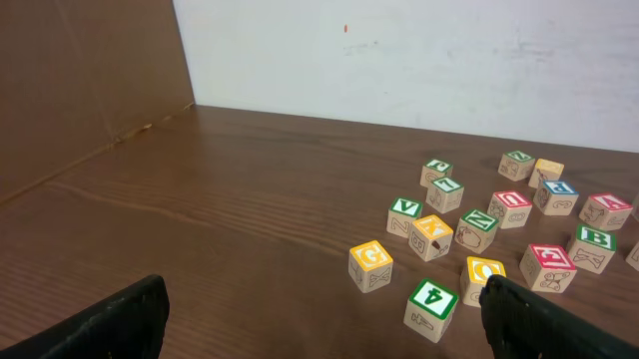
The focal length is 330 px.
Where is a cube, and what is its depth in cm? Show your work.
Location: (433, 299)
Edges: (417, 331), (443, 286)
Span in the image = √((443 - 417)² + (331 - 286)²) = 52 px
True span ≈ 4.1 cm
Distance = focal length × true span / span in the image = 330 × 4.1 / 52 = 26.0 cm
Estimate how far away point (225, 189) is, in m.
0.441
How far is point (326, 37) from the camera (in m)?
0.573
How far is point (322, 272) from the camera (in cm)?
31.5
